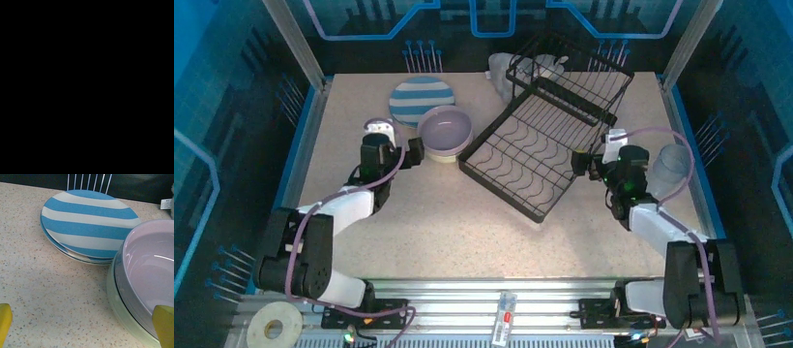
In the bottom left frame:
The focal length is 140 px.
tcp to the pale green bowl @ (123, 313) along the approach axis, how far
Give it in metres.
Looks like 0.04 metres.

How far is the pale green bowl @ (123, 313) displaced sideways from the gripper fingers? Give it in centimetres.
5 centimetres right to line up with the pale green bowl @ (123, 313).

